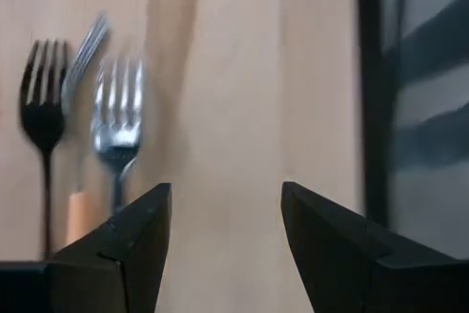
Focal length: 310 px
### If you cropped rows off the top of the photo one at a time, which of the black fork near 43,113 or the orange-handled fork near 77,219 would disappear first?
the black fork

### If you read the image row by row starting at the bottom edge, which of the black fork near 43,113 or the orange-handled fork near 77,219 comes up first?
the orange-handled fork

